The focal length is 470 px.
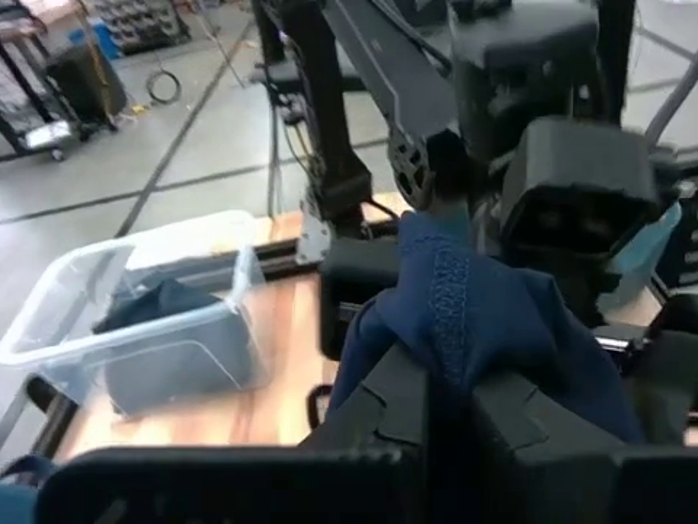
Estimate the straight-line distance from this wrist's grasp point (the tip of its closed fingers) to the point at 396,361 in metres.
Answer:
0.02

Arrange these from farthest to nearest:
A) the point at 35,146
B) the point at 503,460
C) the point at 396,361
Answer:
the point at 35,146, the point at 396,361, the point at 503,460

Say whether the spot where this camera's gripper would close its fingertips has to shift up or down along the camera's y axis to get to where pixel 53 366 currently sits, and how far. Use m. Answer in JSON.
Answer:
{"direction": "down", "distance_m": 0.087}

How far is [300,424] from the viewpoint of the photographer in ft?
1.70

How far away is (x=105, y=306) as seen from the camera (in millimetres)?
667

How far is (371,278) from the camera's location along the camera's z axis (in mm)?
187

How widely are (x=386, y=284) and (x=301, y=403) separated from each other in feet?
1.28

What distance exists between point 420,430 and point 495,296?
0.04 metres

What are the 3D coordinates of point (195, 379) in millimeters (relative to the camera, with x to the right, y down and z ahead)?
(-173, 134, 551)

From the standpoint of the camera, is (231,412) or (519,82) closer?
(519,82)

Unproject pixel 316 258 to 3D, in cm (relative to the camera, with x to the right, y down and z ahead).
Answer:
(-4.6, -0.5, 70.0)

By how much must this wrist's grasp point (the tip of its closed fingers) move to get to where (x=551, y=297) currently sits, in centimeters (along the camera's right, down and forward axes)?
(2.5, -1.2, -0.8)

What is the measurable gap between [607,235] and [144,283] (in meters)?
0.63

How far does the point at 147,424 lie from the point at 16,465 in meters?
0.30

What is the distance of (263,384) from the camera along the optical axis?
1.881 feet

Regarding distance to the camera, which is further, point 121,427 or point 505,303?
point 121,427

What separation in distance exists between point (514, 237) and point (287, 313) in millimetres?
499

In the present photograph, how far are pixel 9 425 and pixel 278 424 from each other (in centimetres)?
172.1

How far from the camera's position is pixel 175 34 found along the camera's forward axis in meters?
5.03

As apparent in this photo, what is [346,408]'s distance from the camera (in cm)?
6.9

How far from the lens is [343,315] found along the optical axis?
21.0cm

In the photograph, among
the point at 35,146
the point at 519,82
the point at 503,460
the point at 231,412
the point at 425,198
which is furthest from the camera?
the point at 35,146

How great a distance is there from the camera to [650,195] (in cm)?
15.7

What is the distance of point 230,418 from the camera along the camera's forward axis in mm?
548

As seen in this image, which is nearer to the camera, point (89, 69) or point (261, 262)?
point (261, 262)

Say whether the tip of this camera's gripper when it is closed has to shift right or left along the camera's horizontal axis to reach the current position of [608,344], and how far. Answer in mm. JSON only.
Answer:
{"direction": "right", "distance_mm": 92}

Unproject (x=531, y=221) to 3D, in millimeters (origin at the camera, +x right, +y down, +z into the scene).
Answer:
(73, -16, 182)
